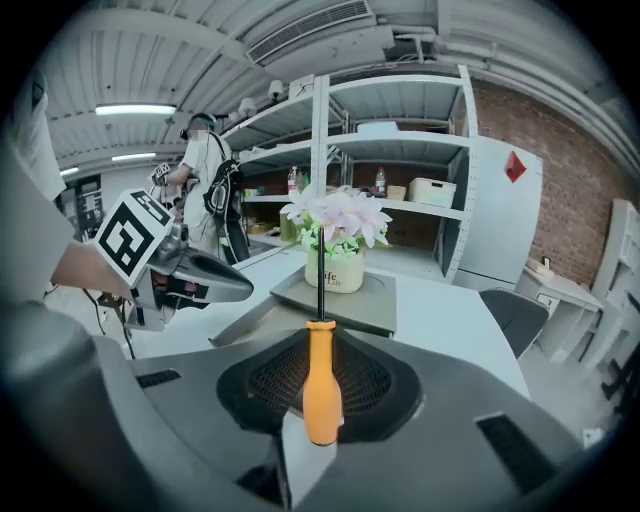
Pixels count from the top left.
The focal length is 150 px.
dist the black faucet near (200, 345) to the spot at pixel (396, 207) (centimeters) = no black faucet in this image
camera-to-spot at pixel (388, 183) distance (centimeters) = 132.8
